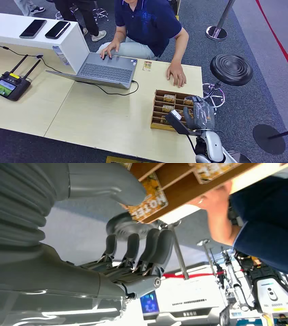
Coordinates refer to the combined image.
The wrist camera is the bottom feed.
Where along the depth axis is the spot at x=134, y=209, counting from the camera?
175 millimetres

